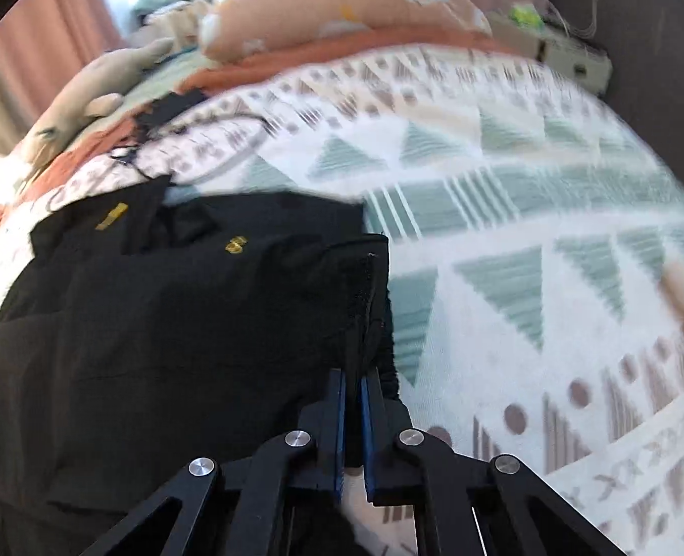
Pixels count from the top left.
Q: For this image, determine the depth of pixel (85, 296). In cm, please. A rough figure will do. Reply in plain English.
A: I'd say 18 centimetres.
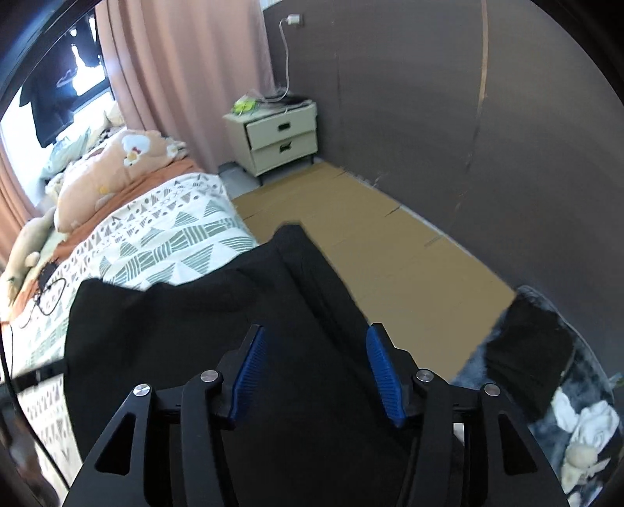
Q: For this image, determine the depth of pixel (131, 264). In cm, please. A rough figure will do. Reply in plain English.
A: I'd say 42 centimetres.
